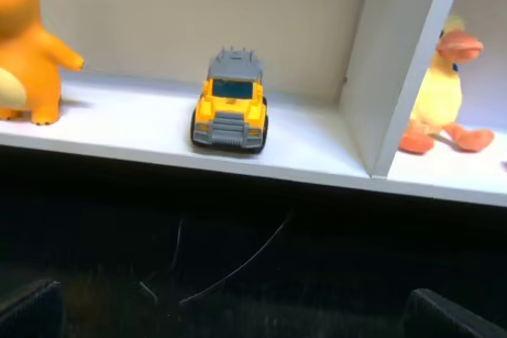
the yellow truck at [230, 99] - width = 5 cm
